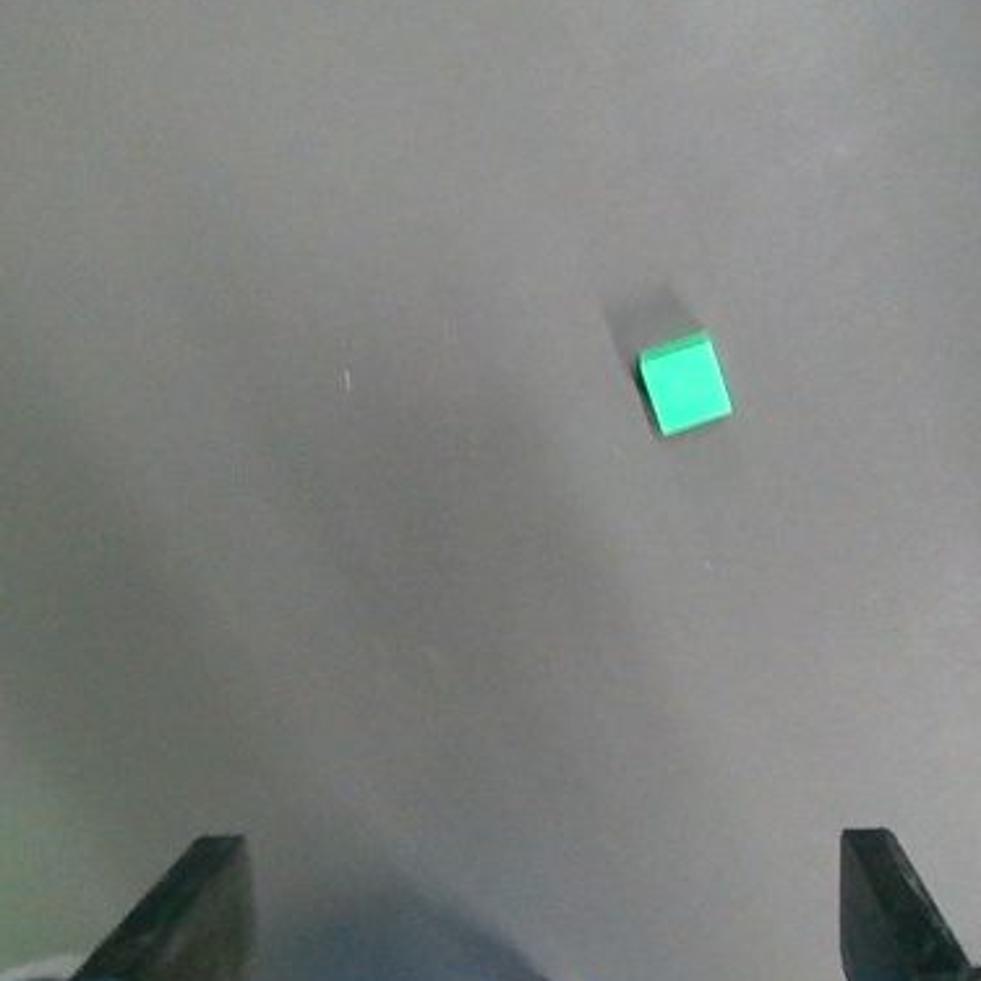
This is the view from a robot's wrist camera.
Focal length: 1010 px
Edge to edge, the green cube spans 38 mm.
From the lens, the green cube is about 496 mm away.
